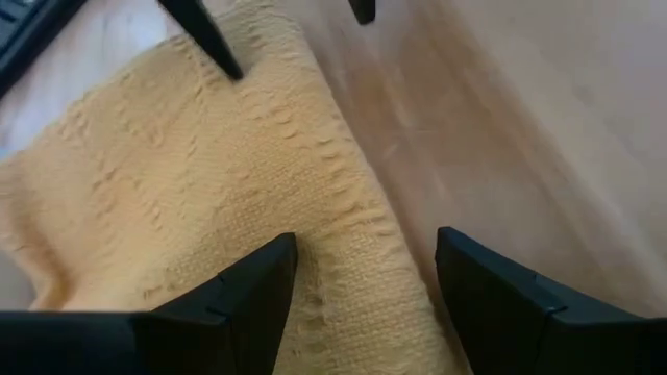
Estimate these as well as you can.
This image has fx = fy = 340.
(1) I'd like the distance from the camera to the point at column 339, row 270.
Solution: 11.4 centimeters
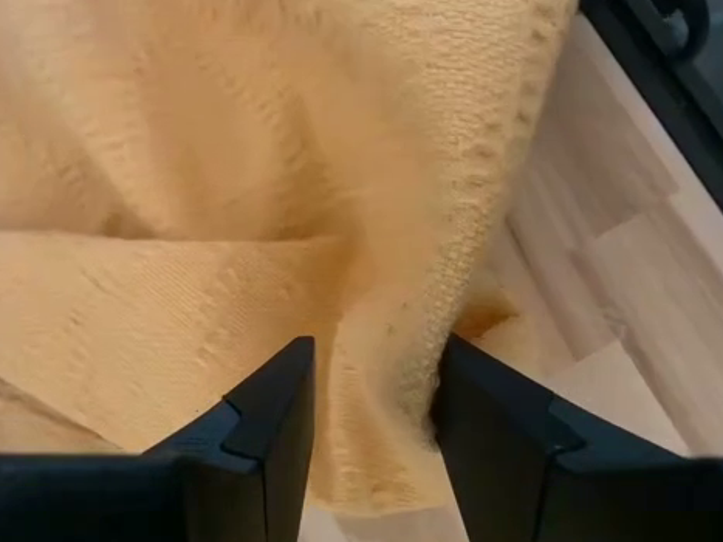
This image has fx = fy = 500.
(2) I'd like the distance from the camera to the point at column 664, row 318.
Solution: 19.7 centimeters
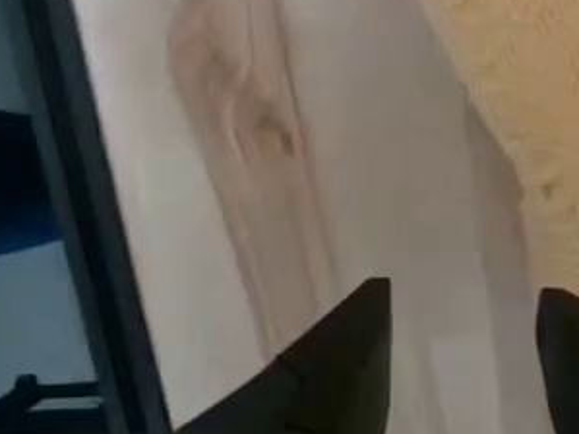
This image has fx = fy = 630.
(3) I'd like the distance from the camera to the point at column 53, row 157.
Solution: 18.7 centimeters
